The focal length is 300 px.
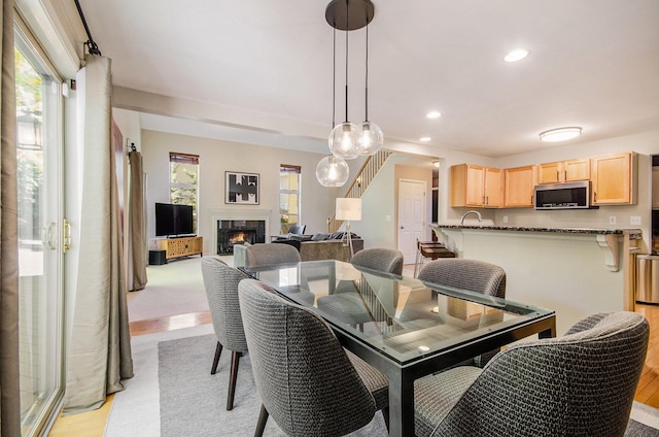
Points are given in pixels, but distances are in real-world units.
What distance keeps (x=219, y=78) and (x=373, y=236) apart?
5.40m

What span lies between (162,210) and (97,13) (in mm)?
5786

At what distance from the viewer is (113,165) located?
6.42 feet

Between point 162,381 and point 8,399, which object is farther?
point 162,381

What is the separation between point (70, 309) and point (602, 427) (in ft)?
8.35

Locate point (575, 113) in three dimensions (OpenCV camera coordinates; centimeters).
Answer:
(292, -124, 356)

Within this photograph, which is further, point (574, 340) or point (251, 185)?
point (251, 185)

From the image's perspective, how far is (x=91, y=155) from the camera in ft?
5.89

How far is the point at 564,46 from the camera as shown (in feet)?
7.15

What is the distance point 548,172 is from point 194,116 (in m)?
5.63

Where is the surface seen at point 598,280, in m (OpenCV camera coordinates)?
(2.13, 0.49, 2.37)

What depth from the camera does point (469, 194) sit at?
5.27 meters

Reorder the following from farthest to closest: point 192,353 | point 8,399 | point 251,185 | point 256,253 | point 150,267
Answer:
point 251,185 → point 150,267 → point 256,253 → point 192,353 → point 8,399

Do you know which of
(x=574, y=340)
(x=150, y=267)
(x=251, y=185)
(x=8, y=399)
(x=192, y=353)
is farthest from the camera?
(x=251, y=185)

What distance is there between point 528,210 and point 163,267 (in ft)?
24.6

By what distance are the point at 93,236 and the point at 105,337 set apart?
2.05 feet

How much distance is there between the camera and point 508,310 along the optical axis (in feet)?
4.75

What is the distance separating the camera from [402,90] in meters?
3.00

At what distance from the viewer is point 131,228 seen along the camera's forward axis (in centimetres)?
457

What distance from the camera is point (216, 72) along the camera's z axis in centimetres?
265

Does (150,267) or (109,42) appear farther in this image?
(150,267)

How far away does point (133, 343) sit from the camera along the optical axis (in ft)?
8.75

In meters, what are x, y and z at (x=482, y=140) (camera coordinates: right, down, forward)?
(2.47, -1.26, 4.84)
